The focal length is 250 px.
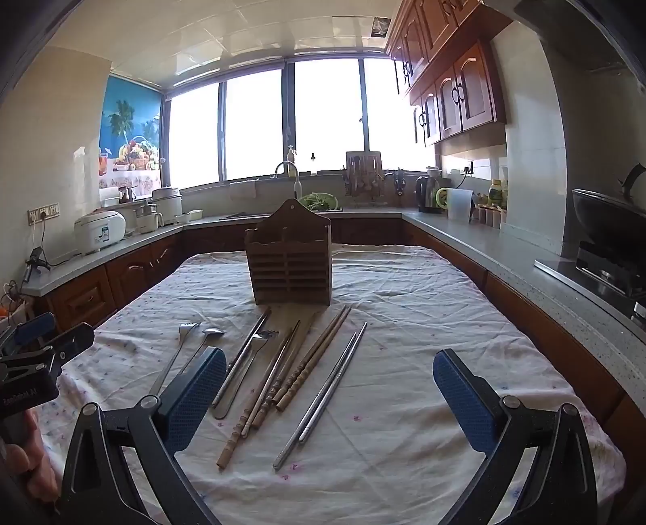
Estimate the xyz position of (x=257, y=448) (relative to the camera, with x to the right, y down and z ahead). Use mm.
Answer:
(-62, 151, 174)

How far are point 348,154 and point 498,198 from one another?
1.089 metres

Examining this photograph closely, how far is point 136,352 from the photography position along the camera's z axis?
0.288 m

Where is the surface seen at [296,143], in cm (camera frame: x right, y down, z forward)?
(-27.9, -115.3, 192.6)

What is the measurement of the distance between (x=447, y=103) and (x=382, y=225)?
857mm

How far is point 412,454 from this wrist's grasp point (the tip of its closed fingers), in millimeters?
135

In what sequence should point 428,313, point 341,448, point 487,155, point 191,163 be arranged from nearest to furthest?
point 341,448 < point 428,313 < point 487,155 < point 191,163

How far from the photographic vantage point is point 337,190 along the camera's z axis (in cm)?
185.5

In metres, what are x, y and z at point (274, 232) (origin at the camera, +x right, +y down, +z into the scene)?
(-0.103, -0.086, 0.462)

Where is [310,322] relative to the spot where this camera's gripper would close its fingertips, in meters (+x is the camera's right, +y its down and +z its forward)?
(-0.029, 0.034, 0.255)

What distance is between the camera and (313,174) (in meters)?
1.869

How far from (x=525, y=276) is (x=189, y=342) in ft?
1.993

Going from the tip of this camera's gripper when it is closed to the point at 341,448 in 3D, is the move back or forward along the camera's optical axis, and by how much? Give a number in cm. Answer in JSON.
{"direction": "forward", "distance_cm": 4.7}

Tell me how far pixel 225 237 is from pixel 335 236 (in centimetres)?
70.2

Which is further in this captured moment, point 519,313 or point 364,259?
point 364,259

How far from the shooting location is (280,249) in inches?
16.33

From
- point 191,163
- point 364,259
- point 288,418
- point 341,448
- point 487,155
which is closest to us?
point 341,448

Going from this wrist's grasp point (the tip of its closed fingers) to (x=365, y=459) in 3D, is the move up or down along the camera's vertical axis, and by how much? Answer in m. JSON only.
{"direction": "down", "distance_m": 0.114}

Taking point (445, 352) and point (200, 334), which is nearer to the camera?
point (445, 352)

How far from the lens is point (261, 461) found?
162 millimetres

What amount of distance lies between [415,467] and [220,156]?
2479 mm

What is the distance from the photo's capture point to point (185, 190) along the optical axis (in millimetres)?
1971

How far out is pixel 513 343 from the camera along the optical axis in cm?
27.2

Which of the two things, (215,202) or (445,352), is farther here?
(215,202)

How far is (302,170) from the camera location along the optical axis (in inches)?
77.07

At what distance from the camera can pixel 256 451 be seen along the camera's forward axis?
17.1 centimetres

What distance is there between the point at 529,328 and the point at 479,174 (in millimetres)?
1376
